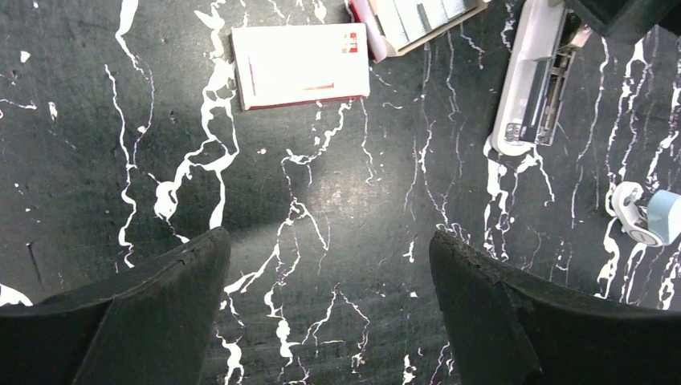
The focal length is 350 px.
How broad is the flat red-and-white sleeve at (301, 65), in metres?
0.037

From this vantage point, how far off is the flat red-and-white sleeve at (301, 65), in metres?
0.175

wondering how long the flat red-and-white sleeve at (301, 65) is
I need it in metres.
0.069

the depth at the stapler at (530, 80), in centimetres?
22.1

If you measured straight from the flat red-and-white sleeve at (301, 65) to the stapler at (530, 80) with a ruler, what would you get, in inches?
5.9

